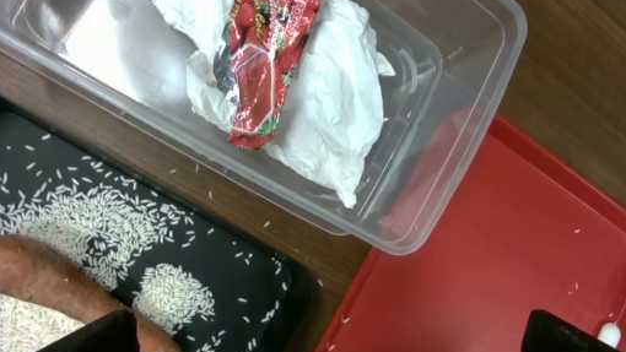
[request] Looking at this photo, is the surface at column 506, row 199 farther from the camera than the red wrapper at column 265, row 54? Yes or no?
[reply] Yes.
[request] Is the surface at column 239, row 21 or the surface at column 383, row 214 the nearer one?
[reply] The surface at column 239, row 21.
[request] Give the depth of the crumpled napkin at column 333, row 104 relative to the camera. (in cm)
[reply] 30.4 centimetres.
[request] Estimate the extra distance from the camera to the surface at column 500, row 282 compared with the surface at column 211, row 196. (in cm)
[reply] 4.8 centimetres.
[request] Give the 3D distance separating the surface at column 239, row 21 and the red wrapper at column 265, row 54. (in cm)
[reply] 2.8 centimetres.
